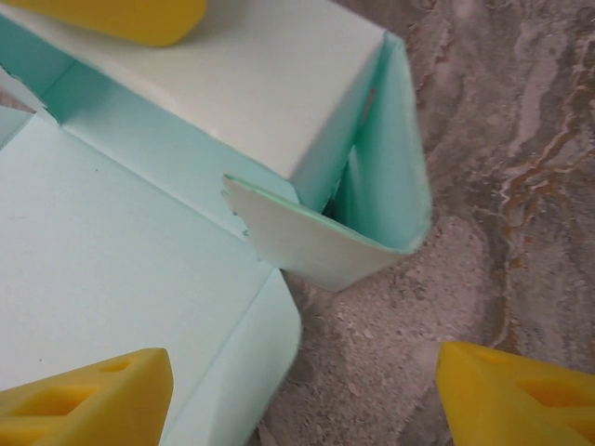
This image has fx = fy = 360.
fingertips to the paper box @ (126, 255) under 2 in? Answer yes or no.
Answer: No
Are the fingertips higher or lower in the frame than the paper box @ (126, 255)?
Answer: Lower
